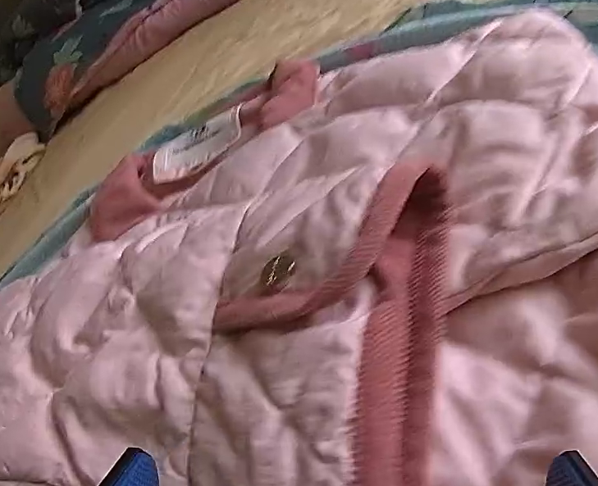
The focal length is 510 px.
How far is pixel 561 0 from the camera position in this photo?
0.339m

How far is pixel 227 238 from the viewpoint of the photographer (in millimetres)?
216

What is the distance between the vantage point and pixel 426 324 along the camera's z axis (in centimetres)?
16.5

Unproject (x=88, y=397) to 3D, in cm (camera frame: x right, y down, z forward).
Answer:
(-9.6, 6.5, 20.5)

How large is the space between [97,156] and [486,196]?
2.325 feet

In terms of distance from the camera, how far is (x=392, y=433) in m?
0.141

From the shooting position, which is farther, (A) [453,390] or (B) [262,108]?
(B) [262,108]

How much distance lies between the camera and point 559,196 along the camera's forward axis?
0.577ft

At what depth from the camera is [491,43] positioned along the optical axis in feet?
0.873

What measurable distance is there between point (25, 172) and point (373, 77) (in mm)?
1086

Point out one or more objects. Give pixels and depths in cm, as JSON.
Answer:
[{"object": "gold button", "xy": [276, 271], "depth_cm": 18.4}]

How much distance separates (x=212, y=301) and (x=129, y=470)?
4.06 inches

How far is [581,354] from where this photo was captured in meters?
0.147

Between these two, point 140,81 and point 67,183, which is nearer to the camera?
point 67,183

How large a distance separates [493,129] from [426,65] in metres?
0.078

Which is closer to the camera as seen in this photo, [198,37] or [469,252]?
[469,252]

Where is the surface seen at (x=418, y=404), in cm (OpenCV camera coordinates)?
(3.8, 5.2, 15.4)

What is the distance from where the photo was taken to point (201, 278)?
0.210m
